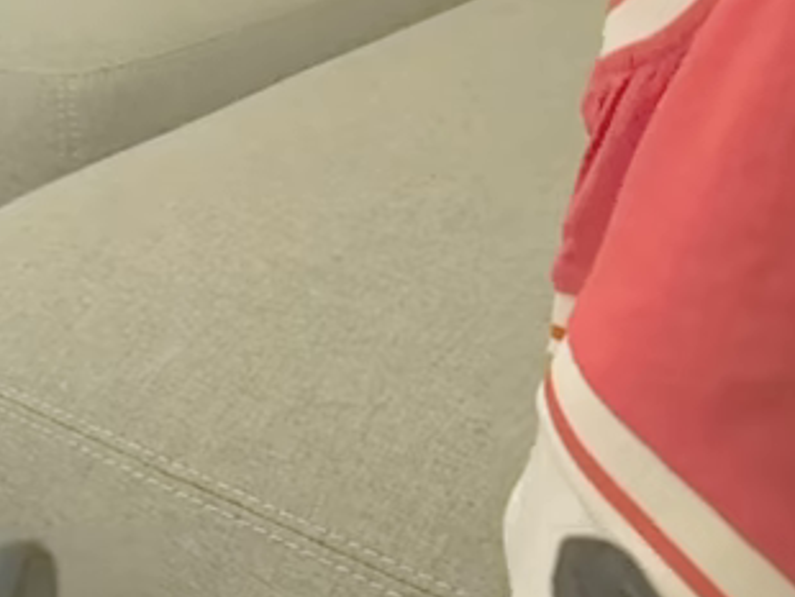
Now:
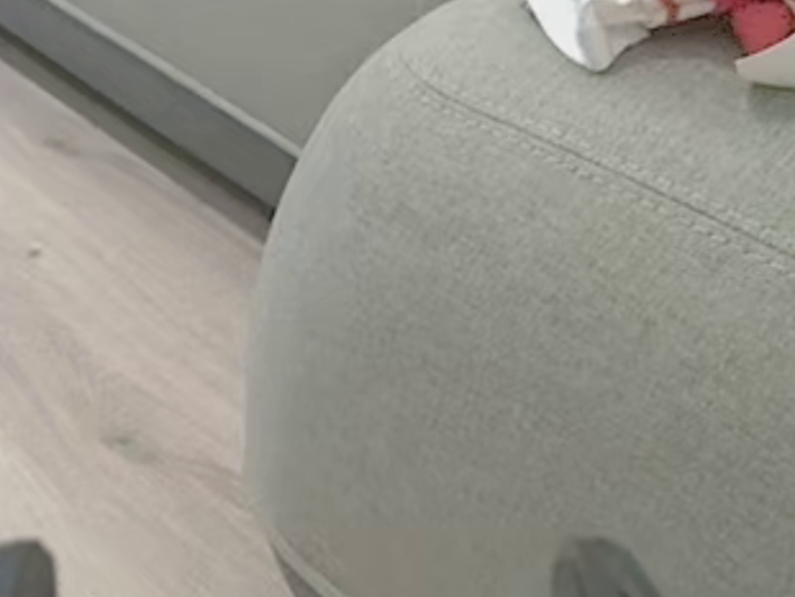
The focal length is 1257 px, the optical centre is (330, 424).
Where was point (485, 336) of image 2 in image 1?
out of view
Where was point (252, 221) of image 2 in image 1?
out of view
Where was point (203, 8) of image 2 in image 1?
out of view
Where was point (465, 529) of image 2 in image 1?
out of view
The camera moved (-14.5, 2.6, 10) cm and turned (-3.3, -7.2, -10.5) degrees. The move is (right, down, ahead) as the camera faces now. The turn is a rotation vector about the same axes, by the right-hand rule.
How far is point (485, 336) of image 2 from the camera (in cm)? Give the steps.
In image 1: out of view, so can't triangulate
Estimated depth ≈ 42.4 cm
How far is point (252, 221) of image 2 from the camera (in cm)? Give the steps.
In image 1: out of view, so can't triangulate
Estimated depth ≈ 102.4 cm
